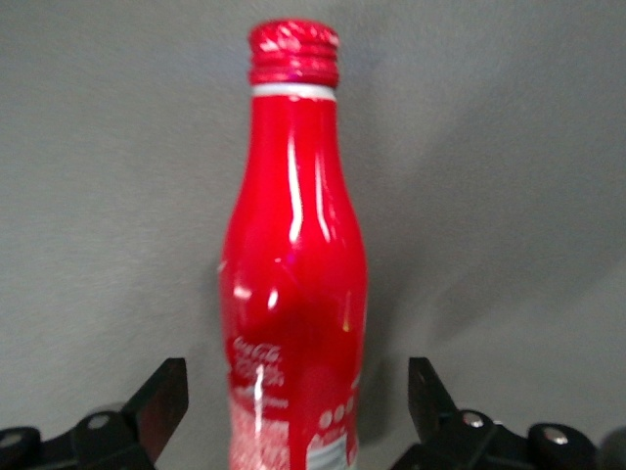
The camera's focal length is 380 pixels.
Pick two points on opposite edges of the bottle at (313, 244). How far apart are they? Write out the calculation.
Physical size ≈ 4.3 cm
Endpoints: (225, 244), (362, 244)
Size in pixels = 362 - 225 = 137 px
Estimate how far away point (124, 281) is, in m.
0.16
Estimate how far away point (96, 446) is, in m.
0.09
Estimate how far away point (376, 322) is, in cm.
16.7
